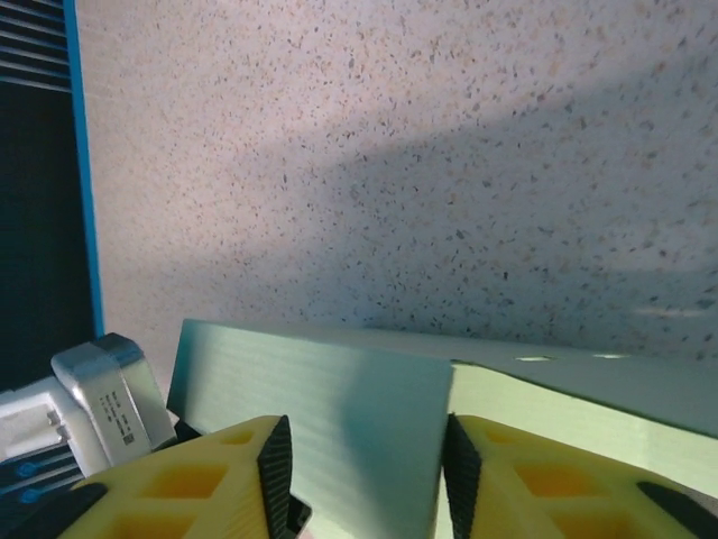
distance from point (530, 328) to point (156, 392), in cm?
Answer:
15.2 centimetres
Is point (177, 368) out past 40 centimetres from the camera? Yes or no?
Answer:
no
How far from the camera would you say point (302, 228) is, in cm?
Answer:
28.6 centimetres
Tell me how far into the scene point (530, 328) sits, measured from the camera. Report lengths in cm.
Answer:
19.1 centimetres
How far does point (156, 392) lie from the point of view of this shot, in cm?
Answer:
15.7 centimetres
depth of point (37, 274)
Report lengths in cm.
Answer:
57.6 centimetres
